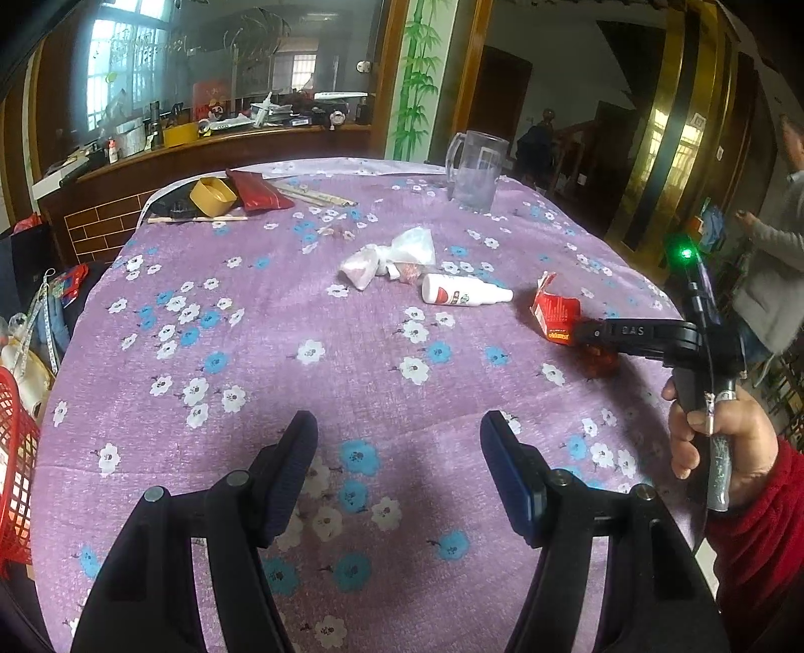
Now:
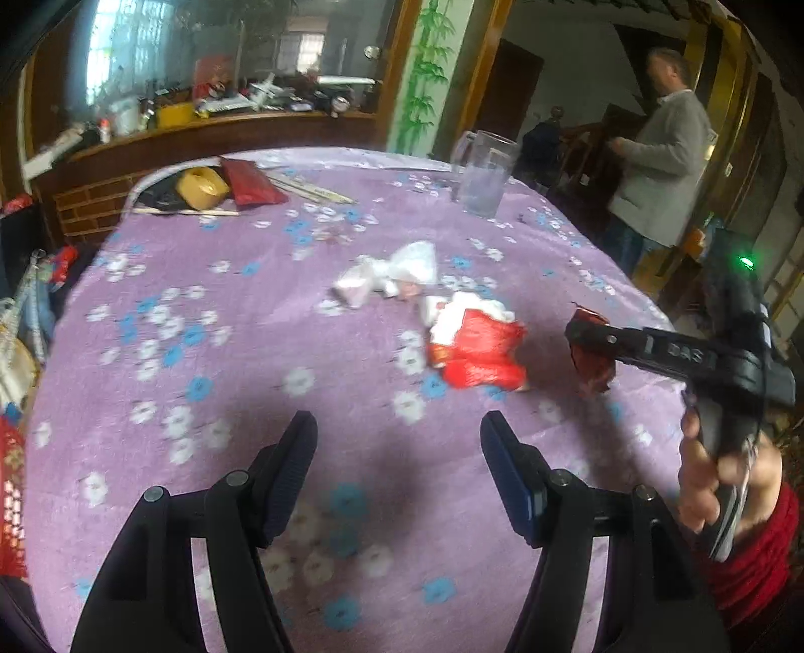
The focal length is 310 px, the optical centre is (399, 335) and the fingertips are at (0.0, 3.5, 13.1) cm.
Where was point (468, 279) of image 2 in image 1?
[466, 264]
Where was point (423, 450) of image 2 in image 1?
[430, 409]
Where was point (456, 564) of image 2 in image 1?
[468, 518]
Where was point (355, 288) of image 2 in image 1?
[359, 269]
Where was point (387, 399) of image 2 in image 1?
[393, 363]
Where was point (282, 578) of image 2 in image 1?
[293, 533]
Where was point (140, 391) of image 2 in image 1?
[158, 369]
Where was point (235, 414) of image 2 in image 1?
[250, 382]
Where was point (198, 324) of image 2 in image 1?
[214, 310]
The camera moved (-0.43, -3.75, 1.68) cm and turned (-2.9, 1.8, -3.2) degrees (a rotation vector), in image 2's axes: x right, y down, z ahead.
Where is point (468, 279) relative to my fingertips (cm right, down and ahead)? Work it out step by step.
Match in image 1: (466, 264)
Lens distortion: small
Without the rotation = (466, 264) rotated by (2.9, -1.8, 3.2) degrees = (461, 251)
Parallax in y = 251 - 279 = -28 px
Pixels from centre = 251 - 335 = -84 px
Depth = (focal length * move down - pixels from centre * move ahead) / parallax = (310 * (-3.75) - (-84) * 1.68) / (-28) = (-1162.5 - (-141.12)) / (-28) = -1021.38 / (-28) = 36.5 cm
Right of the camera ≈ 8.2 cm
Down from the camera ≈ -6.9 cm
Offset = (right, down, depth) - fingertips = (8.2, -6.9, 36.5) - (0.0, 3.5, 13.1) = (8.2, -10.4, 23.4) cm
Would closing now pinch that exact spot? no
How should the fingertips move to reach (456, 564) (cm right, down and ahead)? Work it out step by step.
Match in image 1: (468, 518)
Lens distortion: too large to triangulate
Estimated depth ≈ 15.3 cm
Right of the camera ≈ 3.6 cm
Down from the camera ≈ 14.4 cm
Offset = (right, down, depth) - fingertips = (3.6, 14.4, 15.3) - (0.0, 3.5, 13.1) = (3.6, 10.9, 2.2) cm
Would closing now pinch that exact spot? no
